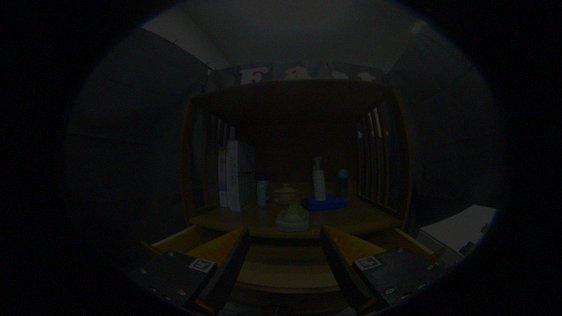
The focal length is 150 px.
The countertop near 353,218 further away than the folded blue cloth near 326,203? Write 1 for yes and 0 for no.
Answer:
0
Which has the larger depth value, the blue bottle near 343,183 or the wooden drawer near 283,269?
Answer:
blue bottle
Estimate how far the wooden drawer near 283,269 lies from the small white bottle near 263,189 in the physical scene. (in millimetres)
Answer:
277
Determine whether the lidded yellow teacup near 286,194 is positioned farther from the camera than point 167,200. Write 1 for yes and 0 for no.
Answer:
0
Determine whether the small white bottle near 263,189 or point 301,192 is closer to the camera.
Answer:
small white bottle near 263,189
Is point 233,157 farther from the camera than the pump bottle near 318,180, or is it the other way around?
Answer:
pump bottle near 318,180
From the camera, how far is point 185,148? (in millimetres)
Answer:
310
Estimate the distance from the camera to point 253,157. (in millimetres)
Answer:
539
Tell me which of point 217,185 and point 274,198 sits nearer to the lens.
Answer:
point 217,185
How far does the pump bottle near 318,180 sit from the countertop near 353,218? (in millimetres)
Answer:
205
